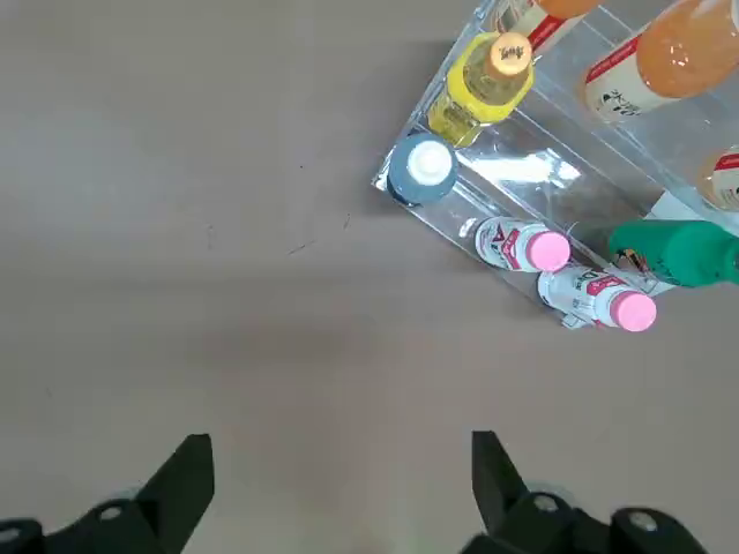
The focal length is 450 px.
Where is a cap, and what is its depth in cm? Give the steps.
Location: (632, 308)
Edge pixels: (612, 304), (655, 318)
Apparent size = sqrt((655 - 612)^2 + (318 - 304)^2) = 45 px
Physical size ≈ 4.3 cm
Distance from the camera = focal length * physical size / apparent size = 450 * 4.3 / 45 = 43.0 cm
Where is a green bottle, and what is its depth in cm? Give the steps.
Location: (678, 253)
Edge pixels: (673, 283), (674, 220)
Apparent size = sqrt((674 - 673)^2 + (283 - 220)^2) = 63 px
Physical size ≈ 6.1 cm
Distance from the camera = focal length * physical size / apparent size = 450 * 6.1 / 63 = 43.6 cm
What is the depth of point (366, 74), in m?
0.605
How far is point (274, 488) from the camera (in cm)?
69.1
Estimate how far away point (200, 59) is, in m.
0.604
